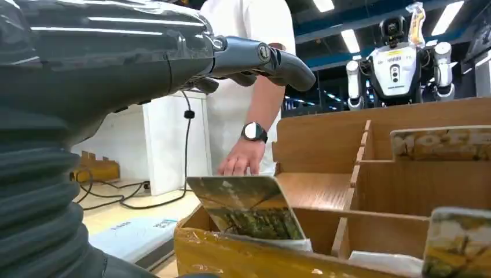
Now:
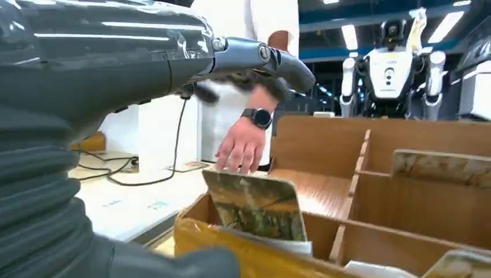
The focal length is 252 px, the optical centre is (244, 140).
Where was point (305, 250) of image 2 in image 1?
[305, 247]
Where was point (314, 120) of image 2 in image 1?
[312, 119]
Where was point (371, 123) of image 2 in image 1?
[370, 113]
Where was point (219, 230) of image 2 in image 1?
[216, 236]
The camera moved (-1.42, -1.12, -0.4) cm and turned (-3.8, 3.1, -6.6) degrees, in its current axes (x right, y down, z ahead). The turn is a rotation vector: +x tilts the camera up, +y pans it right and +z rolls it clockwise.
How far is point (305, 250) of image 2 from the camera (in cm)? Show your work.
In image 1: (305, 247)
Lens distortion: small
With the camera's turn undone = (305, 247) rotated by (3.8, -3.1, 6.6) degrees = (278, 232)
Parallax in x = 278 - 305 = -27 px
Pixels from centre = 278 - 244 = 34 px
Depth = (focal length * move right - pixels from centre * move ahead) / parallax = (252 * (-1.42) - 34 * (-0.4)) / (-27) = (-357.84 - (-13.6)) / (-27) = -344.24 / (-27) = 12.7 cm
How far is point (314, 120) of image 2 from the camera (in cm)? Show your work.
In image 1: (312, 119)
Lens distortion: small
With the camera's turn undone = (312, 119) rotated by (3.8, -3.1, 6.6) degrees = (301, 110)
Parallax in x = 301 - 314 = -13 px
Pixels from centre = 301 - 244 = 57 px
Depth = (focal length * move right - pixels from centre * move ahead) / parallax = (252 * (-1.42) - 57 * (-0.4)) / (-13) = (-357.84 - (-22.8)) / (-13) = -335.04 / (-13) = 25.8 cm
